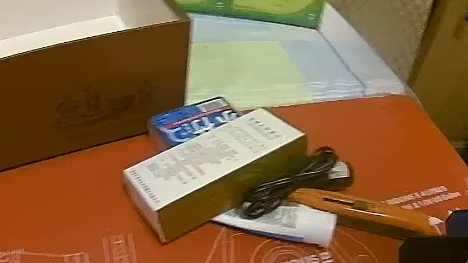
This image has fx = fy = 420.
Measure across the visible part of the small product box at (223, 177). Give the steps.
Real span ≈ 6.5 cm
Opposite edges: (201, 134), (237, 204)
Apparent span = sqrt((237 - 201)^2 + (204 - 134)^2) = 79 px
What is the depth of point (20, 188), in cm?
35.5
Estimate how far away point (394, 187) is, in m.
0.371
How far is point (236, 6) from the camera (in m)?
0.542
